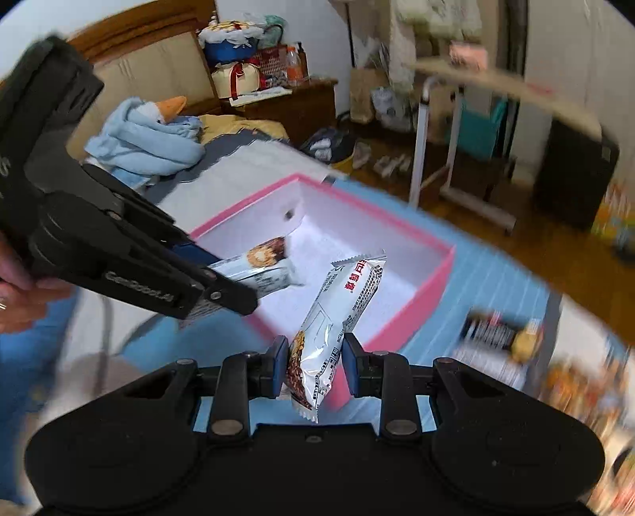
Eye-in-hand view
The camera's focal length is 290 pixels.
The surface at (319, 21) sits 112.0 cm from the camera.
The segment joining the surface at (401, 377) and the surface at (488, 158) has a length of 151.0 cm.
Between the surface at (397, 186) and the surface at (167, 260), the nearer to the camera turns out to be the surface at (167, 260).
